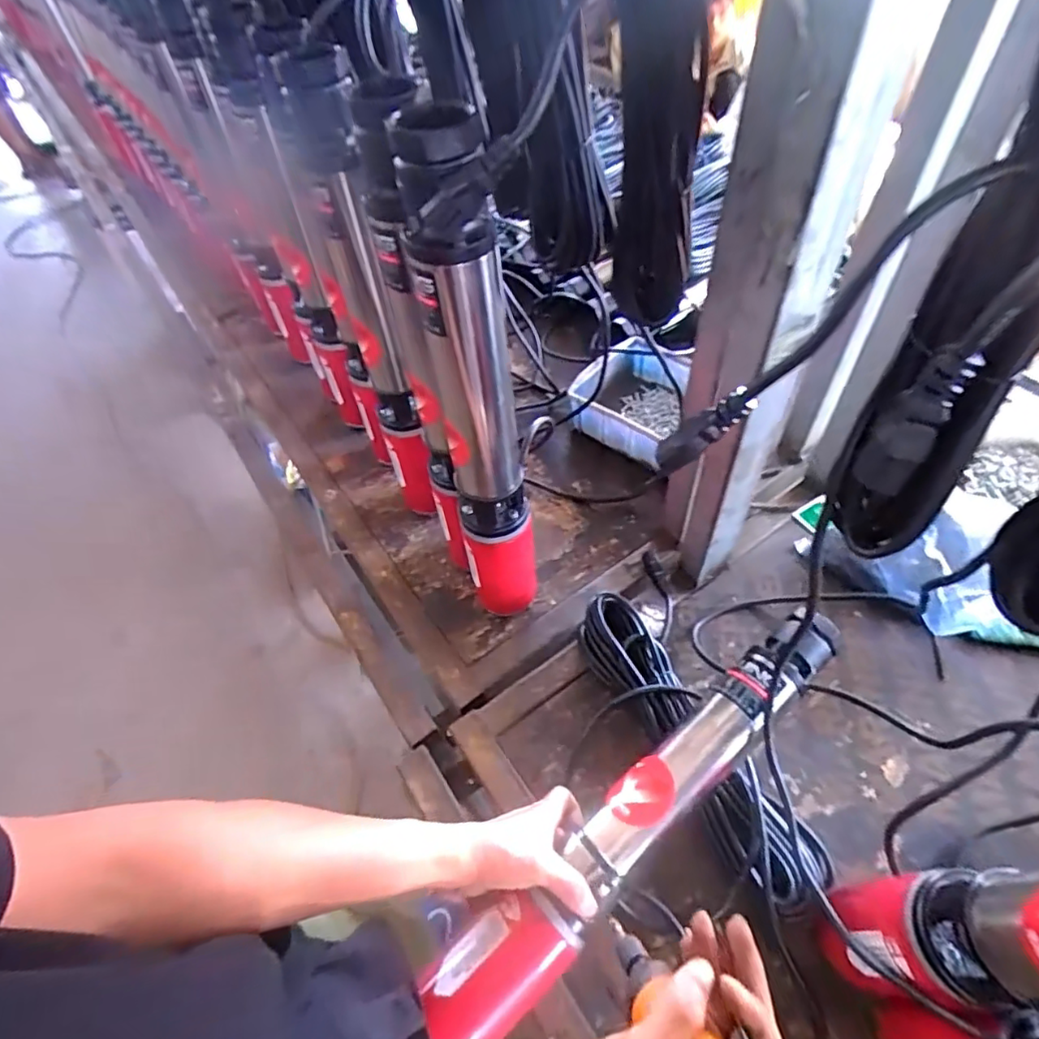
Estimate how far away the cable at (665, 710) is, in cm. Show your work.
Opposite edges: (584, 614), (810, 900)
Real size ≈ 37.4 cm
Size in the image = √((810 − 584)² + (900 − 614)²) = 365 px
Focal length ≈ 580 px
Depth = focal length × real size ÷ size in the image = 580 × 37.4 ÷ 365 = 59.4 cm
